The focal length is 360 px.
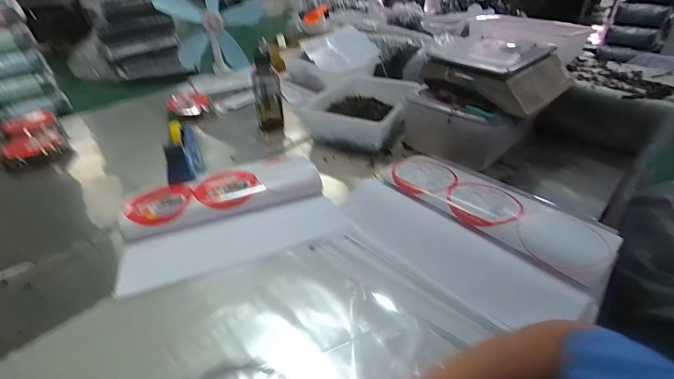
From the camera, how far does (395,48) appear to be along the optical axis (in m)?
1.52

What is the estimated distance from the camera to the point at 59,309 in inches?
28.63

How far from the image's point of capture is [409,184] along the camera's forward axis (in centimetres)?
86.1

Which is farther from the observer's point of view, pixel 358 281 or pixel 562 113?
pixel 562 113

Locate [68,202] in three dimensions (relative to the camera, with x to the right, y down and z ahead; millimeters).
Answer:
(-814, 41, 1088)

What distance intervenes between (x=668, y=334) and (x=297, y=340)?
1256mm

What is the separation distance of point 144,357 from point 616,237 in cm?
87.8

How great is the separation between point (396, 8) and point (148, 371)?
191.4cm

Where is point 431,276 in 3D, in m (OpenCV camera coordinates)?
(0.178, 0.165, 0.680)

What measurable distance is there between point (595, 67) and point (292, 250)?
1206 millimetres

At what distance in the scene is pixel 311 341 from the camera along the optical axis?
1.800ft

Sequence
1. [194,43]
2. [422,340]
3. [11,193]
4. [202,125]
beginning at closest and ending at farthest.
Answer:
[422,340] → [11,193] → [202,125] → [194,43]

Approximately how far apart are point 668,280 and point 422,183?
108.8 cm

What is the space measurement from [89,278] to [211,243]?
10.40 inches

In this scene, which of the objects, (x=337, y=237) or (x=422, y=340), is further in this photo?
(x=337, y=237)

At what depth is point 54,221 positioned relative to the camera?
41.26 inches

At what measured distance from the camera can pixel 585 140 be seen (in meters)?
1.10

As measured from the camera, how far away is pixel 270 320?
0.60 metres

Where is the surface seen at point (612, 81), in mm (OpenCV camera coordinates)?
(859, -338, 1120)

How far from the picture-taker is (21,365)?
1.823ft

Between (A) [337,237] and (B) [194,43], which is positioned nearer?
(A) [337,237]

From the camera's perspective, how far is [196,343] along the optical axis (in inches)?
22.78

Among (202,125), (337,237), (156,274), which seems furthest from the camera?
(202,125)
